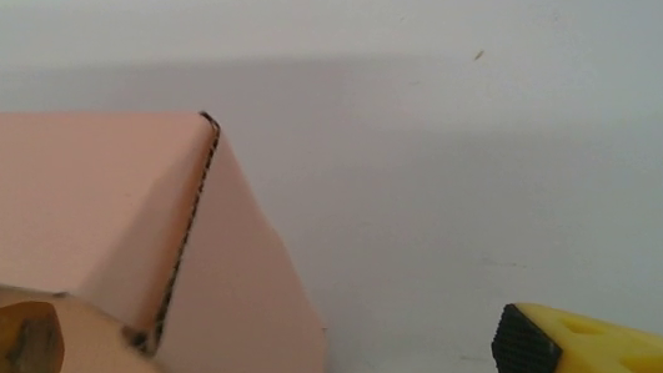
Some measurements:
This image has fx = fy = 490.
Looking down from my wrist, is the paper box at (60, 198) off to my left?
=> Yes.
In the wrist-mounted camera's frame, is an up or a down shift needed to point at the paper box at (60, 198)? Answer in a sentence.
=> For the jaws to point directly at the paper box at (60, 198), the camera frame direction is up.
